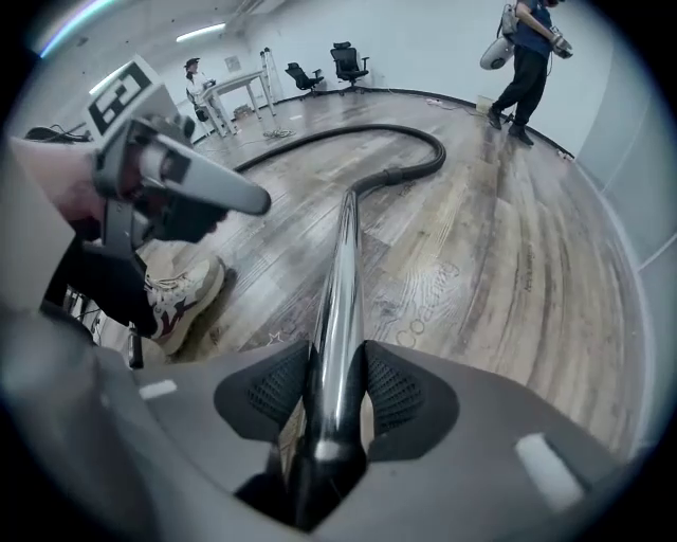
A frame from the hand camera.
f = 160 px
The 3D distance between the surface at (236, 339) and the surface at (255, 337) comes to 5 centimeters.
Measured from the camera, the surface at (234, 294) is 33 centimeters away.
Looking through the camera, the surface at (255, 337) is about 28 centimeters away.
